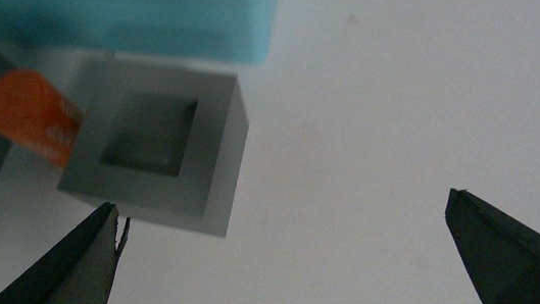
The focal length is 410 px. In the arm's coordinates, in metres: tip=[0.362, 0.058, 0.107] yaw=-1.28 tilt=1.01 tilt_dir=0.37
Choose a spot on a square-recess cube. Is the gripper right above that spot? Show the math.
Square-recess cube: at (221, 171)
Where the gripper would land: (278, 281)
Offset right in the picture: about -0.030 m
Offset up in the picture: about 0.055 m
Picture right, in the arm's axes = (cos(yaw), sin(yaw)) = (cos(-1.28), sin(-1.28)) = (0.287, -0.958)
Picture up, in the arm's axes = (-sin(yaw), cos(yaw)) = (0.958, 0.287)
Move = offset right * picture right + offset up * picture up = -0.030 * (0.287, -0.958) + 0.055 * (0.958, 0.287) = (0.044, 0.045) m
Target = tip + move = (0.362, 0.058) + (0.044, 0.045) = (0.406, 0.103) m
Length of the move = sqrt(0.044^2 + 0.045^2) = 0.063 m
Lined up (within 0.02 m)? 0.063 >= 0.02, so no
